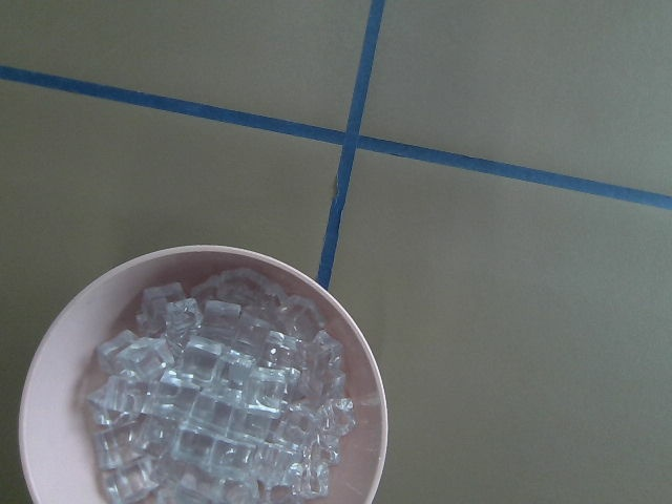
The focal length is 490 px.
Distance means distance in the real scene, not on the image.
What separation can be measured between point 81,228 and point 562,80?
1.261 ft

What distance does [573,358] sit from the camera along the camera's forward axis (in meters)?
0.372

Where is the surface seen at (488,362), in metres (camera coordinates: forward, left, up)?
(0.370, -0.115, -0.086)

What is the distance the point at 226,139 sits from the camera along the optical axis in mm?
368

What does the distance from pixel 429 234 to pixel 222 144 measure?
0.172 m

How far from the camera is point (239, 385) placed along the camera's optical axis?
0.998 feet

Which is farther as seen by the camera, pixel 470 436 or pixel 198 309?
pixel 470 436

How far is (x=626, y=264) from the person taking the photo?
0.374 meters

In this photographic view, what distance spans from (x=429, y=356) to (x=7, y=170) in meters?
0.348

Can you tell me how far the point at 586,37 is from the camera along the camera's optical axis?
37.7 centimetres

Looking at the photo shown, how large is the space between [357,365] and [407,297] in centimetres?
8.5

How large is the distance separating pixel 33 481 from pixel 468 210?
1.077 feet

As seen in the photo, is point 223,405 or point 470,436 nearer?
point 223,405

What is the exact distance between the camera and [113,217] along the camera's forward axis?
365 millimetres

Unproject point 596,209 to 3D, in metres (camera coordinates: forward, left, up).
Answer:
(0.374, -0.200, 0.032)

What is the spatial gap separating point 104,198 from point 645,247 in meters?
0.415

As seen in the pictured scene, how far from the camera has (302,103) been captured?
0.370 m

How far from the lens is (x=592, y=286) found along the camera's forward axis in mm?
373

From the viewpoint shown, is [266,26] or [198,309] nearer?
[198,309]

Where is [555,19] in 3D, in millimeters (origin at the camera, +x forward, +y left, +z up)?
(377, -170, 180)

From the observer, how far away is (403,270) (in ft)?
1.213
